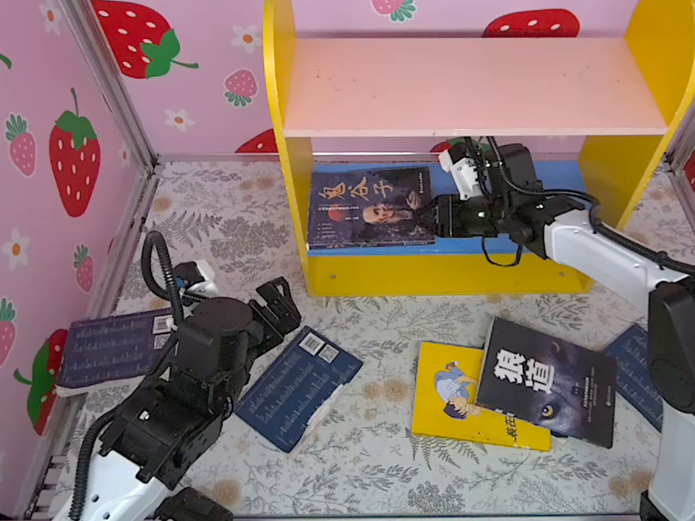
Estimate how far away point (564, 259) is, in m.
0.683
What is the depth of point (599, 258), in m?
0.622
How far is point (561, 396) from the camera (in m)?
0.863
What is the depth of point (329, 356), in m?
0.937
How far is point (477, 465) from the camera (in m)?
0.834
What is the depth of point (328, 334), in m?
0.976
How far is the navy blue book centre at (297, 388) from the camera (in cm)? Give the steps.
True size ≈ 17.6 cm
Endpoints: (260, 431), (334, 345)
Size in pixels = √((334 − 260)² + (431 − 345)²) = 113 px
Focal length ≈ 560 px
Depth = focal length × true size / size in pixels = 560 × 17.6 / 113 = 87.2 cm
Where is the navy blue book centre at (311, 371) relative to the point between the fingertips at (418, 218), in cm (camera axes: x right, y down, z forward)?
-17.7, 25.2, -0.9
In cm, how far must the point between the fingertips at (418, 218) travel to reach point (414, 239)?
4.3
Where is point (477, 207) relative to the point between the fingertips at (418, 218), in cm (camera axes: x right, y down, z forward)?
8.2, -1.7, -10.5
